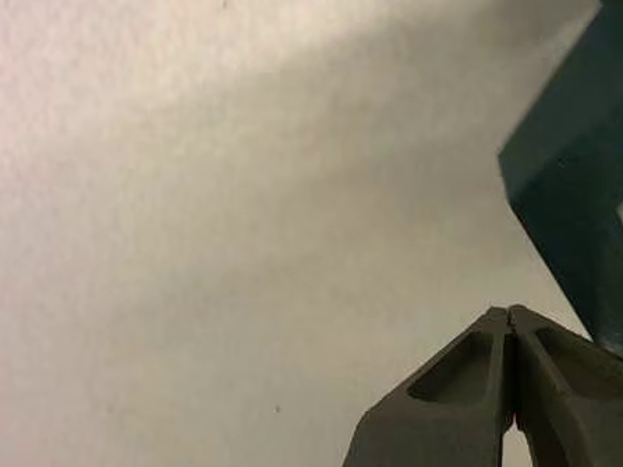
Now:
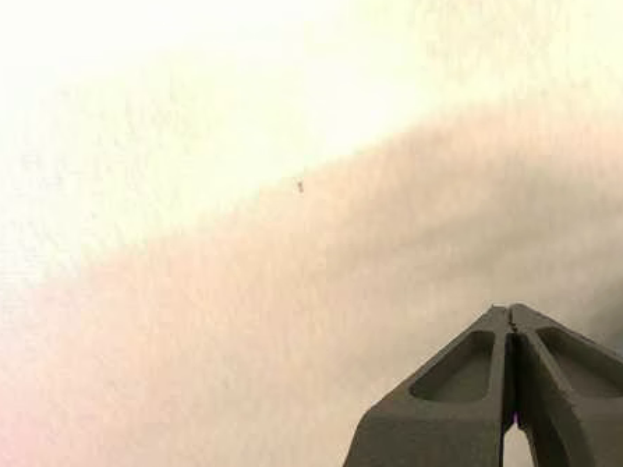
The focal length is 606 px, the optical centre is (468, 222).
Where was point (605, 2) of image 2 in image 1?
out of view
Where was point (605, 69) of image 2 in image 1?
out of view
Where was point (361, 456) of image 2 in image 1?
on the gripper
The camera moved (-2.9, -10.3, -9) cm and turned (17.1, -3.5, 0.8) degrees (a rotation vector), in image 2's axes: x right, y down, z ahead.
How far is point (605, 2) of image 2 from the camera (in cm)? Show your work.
In image 1: out of view, so can't triangulate
Depth ≈ 23.2 cm
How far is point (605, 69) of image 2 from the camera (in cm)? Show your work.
In image 1: out of view, so can't triangulate
Depth ≈ 23.7 cm
